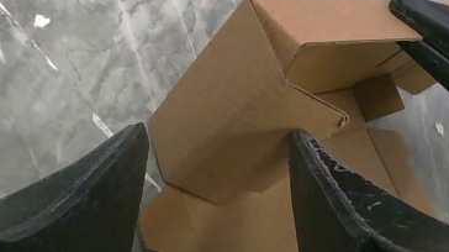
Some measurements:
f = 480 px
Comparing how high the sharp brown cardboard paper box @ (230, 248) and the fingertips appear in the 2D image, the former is lower.
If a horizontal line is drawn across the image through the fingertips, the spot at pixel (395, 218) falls below it.
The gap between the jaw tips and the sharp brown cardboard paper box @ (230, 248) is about 6 centimetres.
